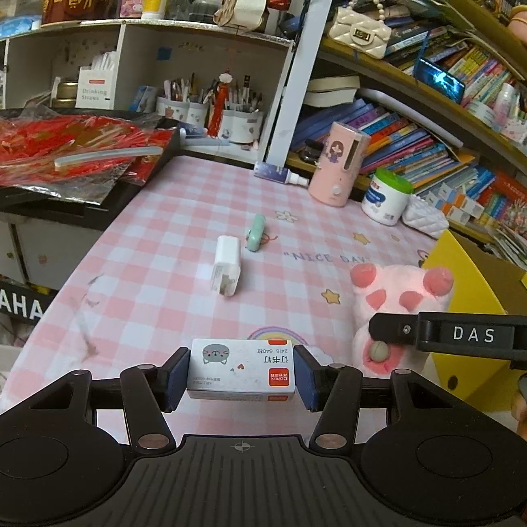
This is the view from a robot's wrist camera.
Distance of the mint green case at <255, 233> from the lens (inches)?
Roughly 15.5 in from the viewpoint.
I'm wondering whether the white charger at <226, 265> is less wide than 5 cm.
Yes
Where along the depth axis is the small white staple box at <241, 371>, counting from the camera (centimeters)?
Its depth is about 13.4 cm.
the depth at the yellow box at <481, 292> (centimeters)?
Estimated at 26.5 cm.
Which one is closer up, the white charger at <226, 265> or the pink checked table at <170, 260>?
It's the white charger.
